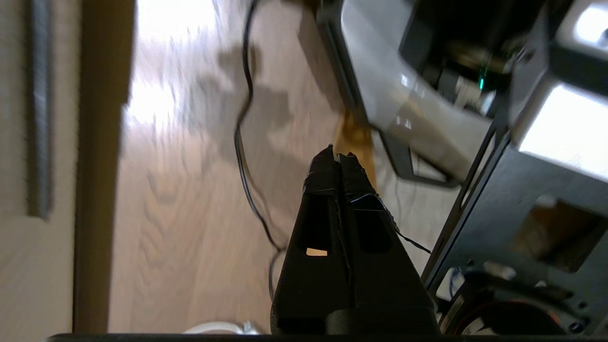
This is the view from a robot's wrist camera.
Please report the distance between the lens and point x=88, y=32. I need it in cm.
~45.3 cm

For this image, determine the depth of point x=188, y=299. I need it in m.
~0.744 m

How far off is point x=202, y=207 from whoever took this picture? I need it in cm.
~66.1 cm

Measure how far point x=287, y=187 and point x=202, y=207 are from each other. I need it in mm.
~193 mm

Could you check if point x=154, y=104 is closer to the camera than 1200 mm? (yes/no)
yes

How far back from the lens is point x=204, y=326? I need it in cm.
~79.5 cm

